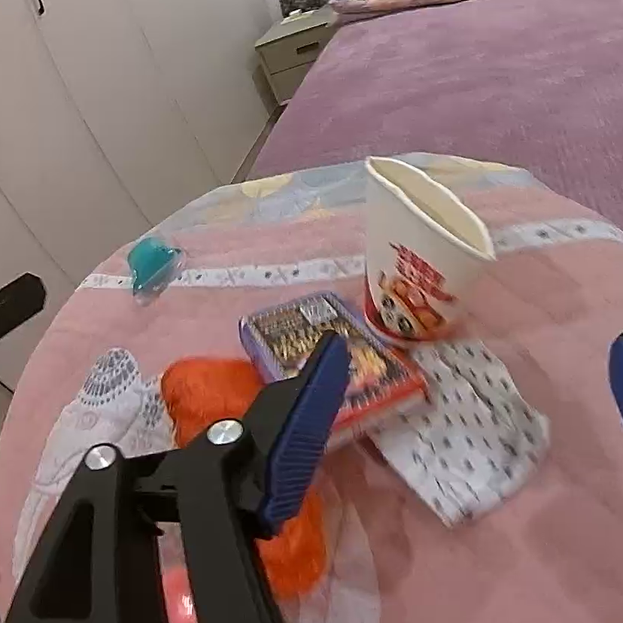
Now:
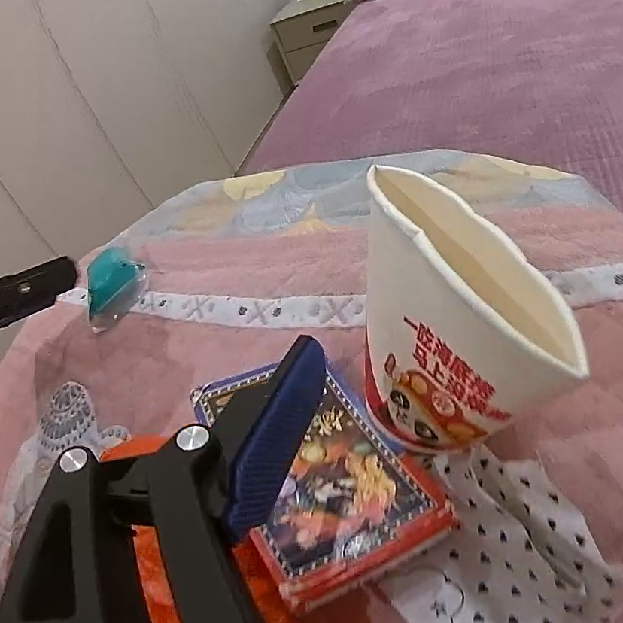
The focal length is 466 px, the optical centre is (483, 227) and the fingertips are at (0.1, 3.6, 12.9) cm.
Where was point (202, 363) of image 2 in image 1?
[236, 316]
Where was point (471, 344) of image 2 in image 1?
[431, 251]
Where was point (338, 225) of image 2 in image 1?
[339, 211]
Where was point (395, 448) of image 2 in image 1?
[386, 344]
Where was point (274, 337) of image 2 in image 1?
[294, 291]
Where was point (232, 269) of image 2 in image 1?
[255, 247]
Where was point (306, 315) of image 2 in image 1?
[318, 273]
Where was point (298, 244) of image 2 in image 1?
[308, 226]
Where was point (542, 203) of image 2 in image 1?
[491, 187]
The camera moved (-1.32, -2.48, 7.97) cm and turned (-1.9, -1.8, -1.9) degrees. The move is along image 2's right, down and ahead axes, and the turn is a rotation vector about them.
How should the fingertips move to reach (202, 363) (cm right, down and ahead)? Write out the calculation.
In image 1: (236, 316)
Lens distortion: too large to triangulate
Depth ≈ 19.4 cm
Right of the camera ≈ -14.0 cm
Down from the camera ≈ 6.8 cm
From the fingertips = (right, down, depth) - fingertips = (-14.0, 6.8, 19.4) - (0.1, 3.6, 12.9) = (-14.1, 3.2, 6.5) cm
Between the fingers? no
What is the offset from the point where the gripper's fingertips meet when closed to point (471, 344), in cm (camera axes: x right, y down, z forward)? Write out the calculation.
In image 1: (431, 251)
Lens distortion: small
Without the rotation = (431, 251) rotated by (1.9, 1.8, 1.9) degrees = (445, 234)
Shift in y = 234 - 344 = -110 px
Pixels from centre = 234 - 227 = 7 px
Depth = (focal length * move down - pixels from centre * move ahead) / shift = (466 * (-2.48) - 7 * 7.97) / (-110) = (-1155.68 - 55.79) / (-110) = -1211.47 / (-110) = 11.0 cm
Right of the camera = (x - centre x) * depth / focal length = (471 - 483) * 11.0 / 466 = -0.3 cm
Down from the camera = (y - centre y) * depth / focal length = (344 - 227) * 11.0 / 466 = 2.8 cm
From the fingertips = (right, down, depth) - fingertips = (-0.3, 2.8, 11.0) - (0.1, 3.6, 12.9) = (-0.4, -0.8, -1.9) cm
Between the fingers? maybe
